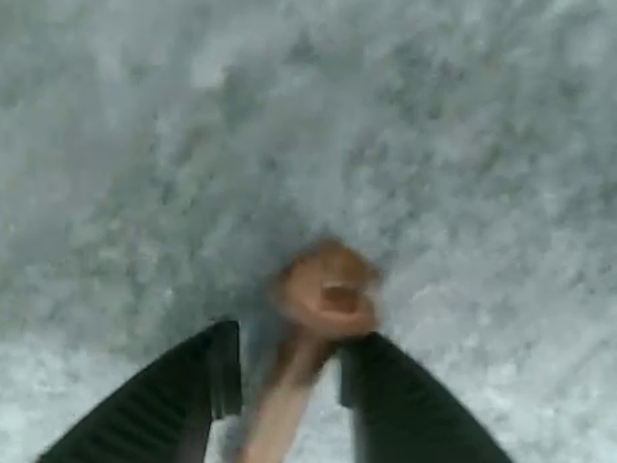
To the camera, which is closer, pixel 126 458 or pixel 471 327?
pixel 126 458

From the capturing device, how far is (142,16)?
9.9 cm

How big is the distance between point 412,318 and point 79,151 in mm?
75

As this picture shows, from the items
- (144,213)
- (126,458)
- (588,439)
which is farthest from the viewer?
(588,439)

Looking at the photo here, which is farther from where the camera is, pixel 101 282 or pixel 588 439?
pixel 588 439

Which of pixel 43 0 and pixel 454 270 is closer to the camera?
pixel 43 0

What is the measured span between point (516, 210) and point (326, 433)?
0.07 metres

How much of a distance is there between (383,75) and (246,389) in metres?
0.07

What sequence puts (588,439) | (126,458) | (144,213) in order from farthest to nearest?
(588,439), (144,213), (126,458)

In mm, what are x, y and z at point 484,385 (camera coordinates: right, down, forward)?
(40, 35, 138)

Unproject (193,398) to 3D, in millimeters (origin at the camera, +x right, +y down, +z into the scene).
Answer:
(-20, 29, 103)

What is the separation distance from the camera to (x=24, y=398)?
0.12m

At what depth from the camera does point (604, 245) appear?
0.416 ft

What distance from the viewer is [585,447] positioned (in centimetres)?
14.9

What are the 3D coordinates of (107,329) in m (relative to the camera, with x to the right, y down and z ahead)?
(-0.041, 0.020, 0.121)

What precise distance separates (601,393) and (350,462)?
6.0 cm

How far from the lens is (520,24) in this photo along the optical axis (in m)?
0.11

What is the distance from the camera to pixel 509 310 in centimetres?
13.1

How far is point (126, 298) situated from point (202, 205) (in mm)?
25

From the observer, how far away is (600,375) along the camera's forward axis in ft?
0.46

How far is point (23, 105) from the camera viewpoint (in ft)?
0.33

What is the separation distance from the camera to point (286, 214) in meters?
0.12
